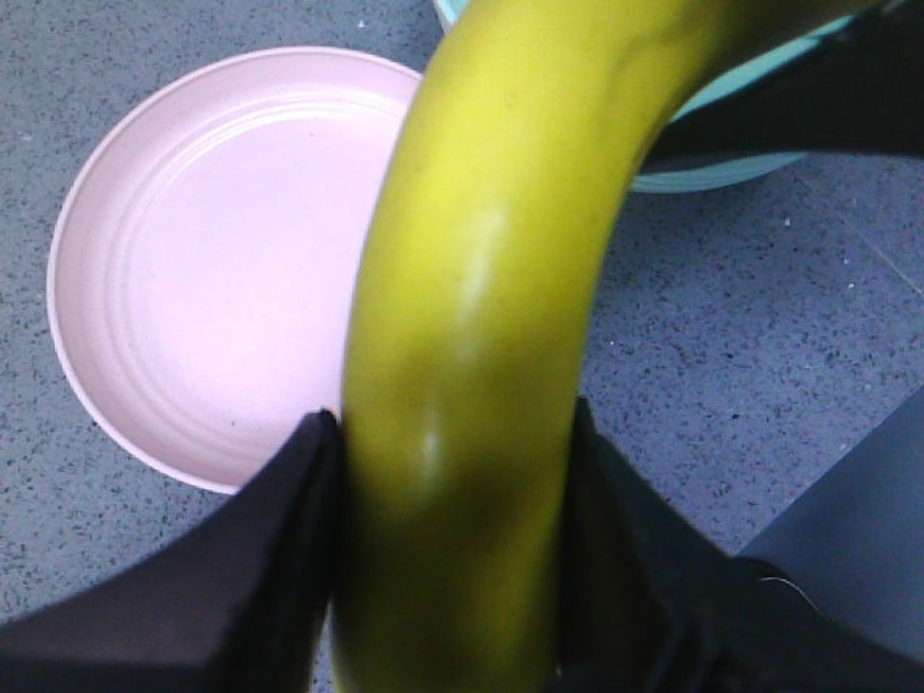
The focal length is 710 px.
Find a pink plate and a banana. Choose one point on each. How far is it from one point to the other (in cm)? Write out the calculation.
Pink plate: at (210, 234), depth ≈ 31.8 cm
Banana: at (546, 97), depth ≈ 10.3 cm
Difference across the image ≈ 12.5 cm
Depth difference = 31.8 - 10.3 = 21.5 cm
Straight-line distance = sqrt(difference across the image^2 + depth difference^2) = sqrt(12.5^2 + 21.5^2) = 24.9 cm
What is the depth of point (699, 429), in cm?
29.6
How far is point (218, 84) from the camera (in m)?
0.32
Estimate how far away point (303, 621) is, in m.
0.09
